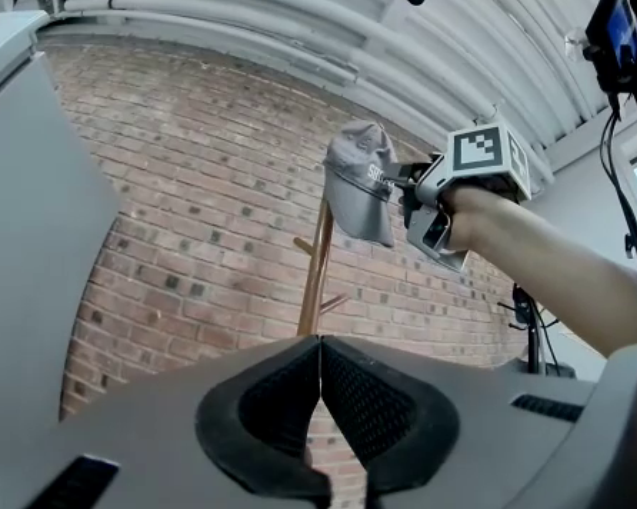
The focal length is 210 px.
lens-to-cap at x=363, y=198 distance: 31.0cm
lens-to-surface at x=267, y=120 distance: 83.7cm
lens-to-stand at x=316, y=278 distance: 37.1cm
